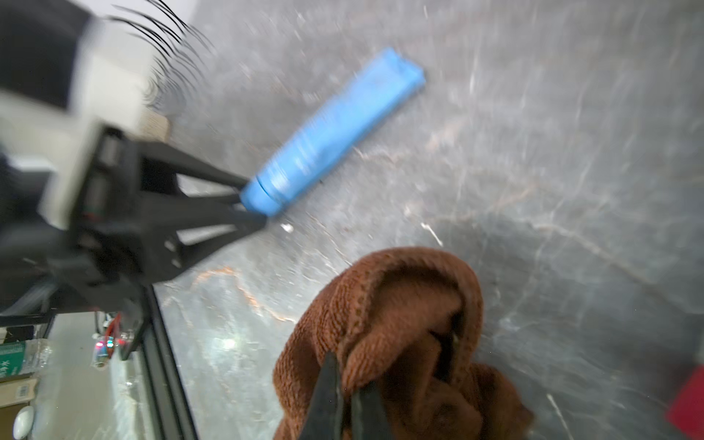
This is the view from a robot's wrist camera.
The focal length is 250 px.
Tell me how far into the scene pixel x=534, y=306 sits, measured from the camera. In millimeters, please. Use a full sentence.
The depth of pixel x=534, y=306 is 107 millimeters.
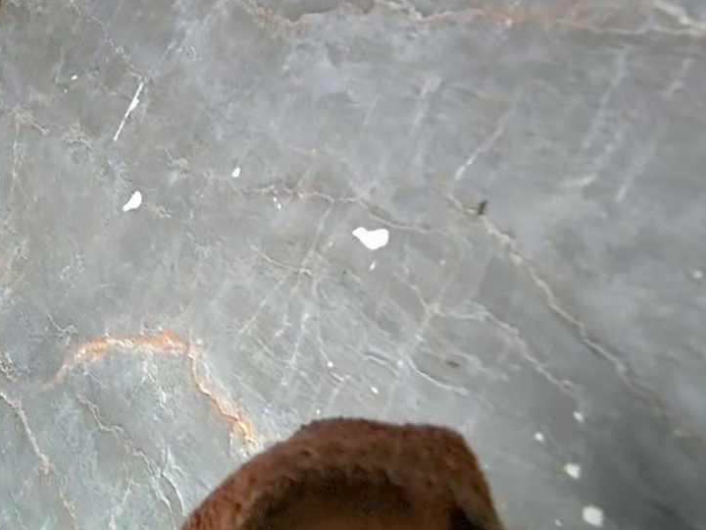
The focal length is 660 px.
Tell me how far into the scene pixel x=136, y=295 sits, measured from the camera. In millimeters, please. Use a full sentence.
The depth of pixel x=136, y=295 is 246 millimeters.
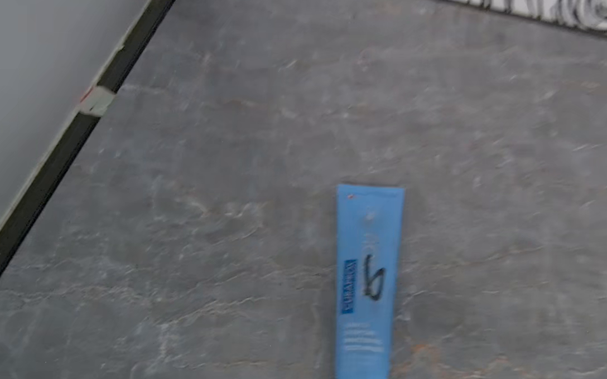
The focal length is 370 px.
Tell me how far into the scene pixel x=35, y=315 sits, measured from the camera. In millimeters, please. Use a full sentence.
The depth of pixel x=35, y=315 is 262 millimeters.
